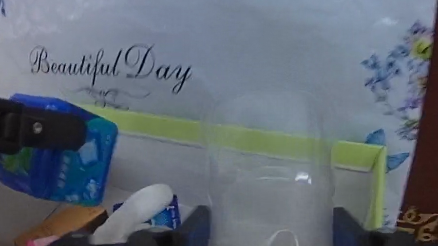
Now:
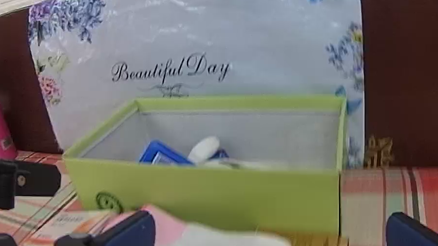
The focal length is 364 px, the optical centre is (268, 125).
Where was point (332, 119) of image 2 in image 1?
[358, 178]
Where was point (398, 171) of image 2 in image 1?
out of view
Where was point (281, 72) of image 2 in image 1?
[277, 92]
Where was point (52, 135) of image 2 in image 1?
out of view
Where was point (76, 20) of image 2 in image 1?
out of view
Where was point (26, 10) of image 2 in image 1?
out of view
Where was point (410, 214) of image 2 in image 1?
out of view
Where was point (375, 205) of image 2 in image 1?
out of view
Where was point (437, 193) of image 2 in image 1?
out of view
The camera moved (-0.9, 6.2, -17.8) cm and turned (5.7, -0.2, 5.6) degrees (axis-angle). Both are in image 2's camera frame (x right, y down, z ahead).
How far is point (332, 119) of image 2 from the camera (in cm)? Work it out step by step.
Same point in image 1: (358, 178)
Lens distortion: small
Without the rotation = (358, 178) rotated by (-5.7, 0.2, -5.6) degrees = (368, 206)
Parallax in y = 206 - 119 = 87 px
Pixels from centre = 206 - 125 = 81 px
Depth = (focal length · move down - pixels from centre · move ahead) / parallax = (364 · 6.2 - 81 · (-17.8)) / 87 = (2256.8 - (-1441.8)) / 87 = 3698.6 / 87 = 42.5 cm
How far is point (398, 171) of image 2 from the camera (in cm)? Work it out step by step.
Same point in image 1: out of view, so can't triangulate
Depth by eye ≈ 41.9 cm
